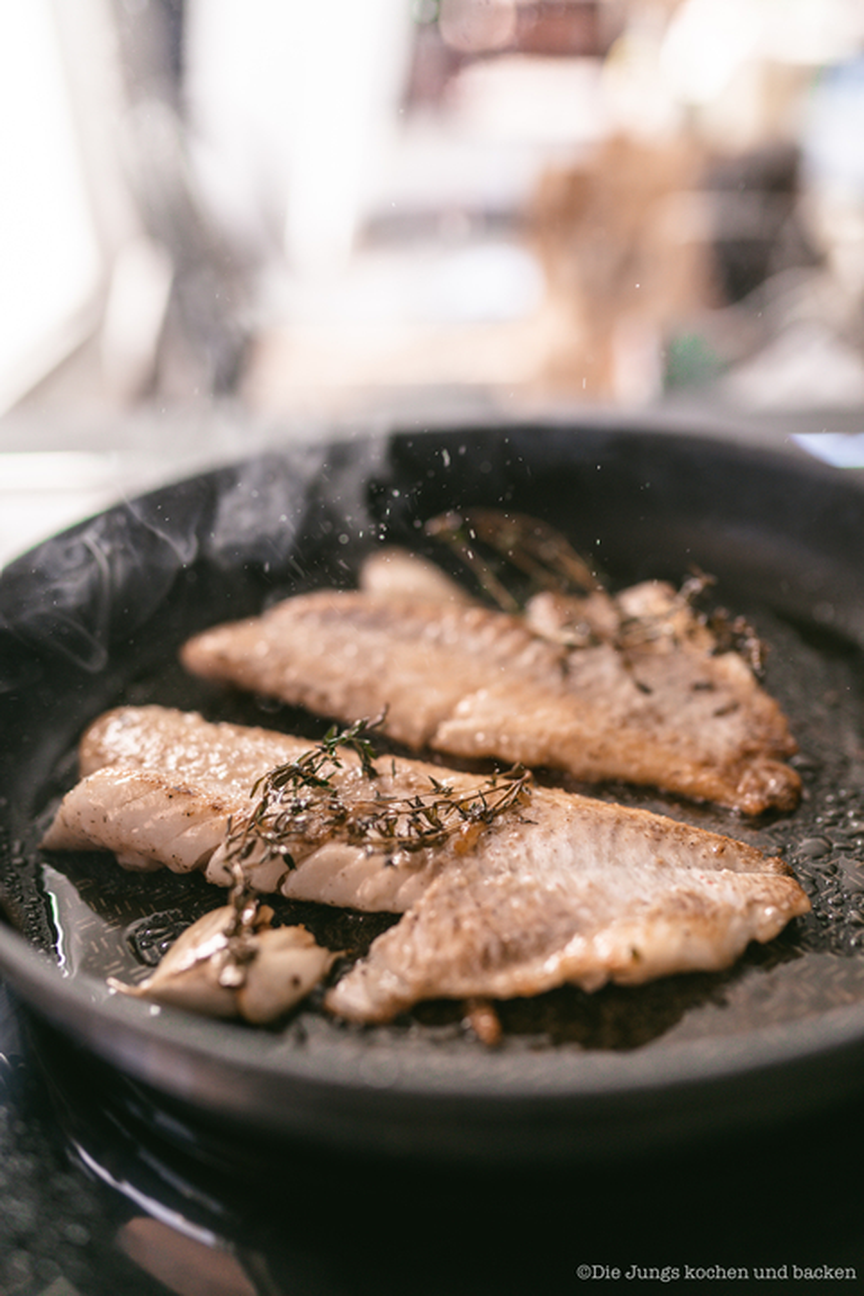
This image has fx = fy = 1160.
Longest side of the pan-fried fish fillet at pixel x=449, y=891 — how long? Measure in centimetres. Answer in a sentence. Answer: The longest side of the pan-fried fish fillet at pixel x=449, y=891 is approximately 18.5 cm.
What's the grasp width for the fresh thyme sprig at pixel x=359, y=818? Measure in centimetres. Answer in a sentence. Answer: The width of the fresh thyme sprig at pixel x=359, y=818 is 3.4 cm.
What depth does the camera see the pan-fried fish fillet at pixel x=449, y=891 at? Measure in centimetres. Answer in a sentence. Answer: The z-distance from the camera to the pan-fried fish fillet at pixel x=449, y=891 is 29.3 cm.
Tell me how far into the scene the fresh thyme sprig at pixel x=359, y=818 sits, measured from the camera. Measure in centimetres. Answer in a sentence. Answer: Looking through the camera, the fresh thyme sprig at pixel x=359, y=818 is about 31.1 cm away.
